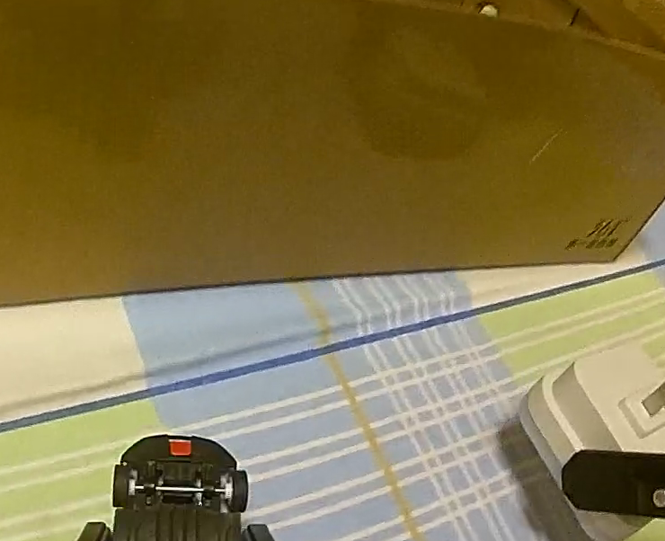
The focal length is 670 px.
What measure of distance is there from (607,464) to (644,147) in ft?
0.473

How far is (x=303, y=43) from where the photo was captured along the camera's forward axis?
0.172 metres

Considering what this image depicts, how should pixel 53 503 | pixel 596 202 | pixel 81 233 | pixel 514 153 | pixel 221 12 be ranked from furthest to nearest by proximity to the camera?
pixel 596 202
pixel 514 153
pixel 81 233
pixel 53 503
pixel 221 12

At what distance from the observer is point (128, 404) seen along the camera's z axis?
0.210 m

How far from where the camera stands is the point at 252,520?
19.8 centimetres

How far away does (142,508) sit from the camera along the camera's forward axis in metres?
0.139

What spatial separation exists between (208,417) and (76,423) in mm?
44

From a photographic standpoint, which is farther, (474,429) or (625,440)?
(474,429)

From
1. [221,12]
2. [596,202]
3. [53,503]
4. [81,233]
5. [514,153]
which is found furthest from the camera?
[596,202]

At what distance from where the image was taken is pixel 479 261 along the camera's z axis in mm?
296

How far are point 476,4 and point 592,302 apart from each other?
0.714 feet

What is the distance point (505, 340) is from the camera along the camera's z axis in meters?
0.281

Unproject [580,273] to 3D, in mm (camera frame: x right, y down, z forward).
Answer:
(128, -2, 327)

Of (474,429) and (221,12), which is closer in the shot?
(221,12)

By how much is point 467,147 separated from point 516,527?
134 millimetres

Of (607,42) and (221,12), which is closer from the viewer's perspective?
(221,12)

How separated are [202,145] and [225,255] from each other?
5.6 cm

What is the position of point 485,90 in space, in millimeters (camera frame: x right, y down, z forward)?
(51, -58, 207)

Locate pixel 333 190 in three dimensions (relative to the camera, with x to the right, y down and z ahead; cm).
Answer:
(0.1, -2.7, 22.6)

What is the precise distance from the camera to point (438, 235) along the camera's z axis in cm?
26.9

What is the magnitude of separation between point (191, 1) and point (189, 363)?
0.126m

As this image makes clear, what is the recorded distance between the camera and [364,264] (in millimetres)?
269

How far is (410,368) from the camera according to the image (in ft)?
0.842
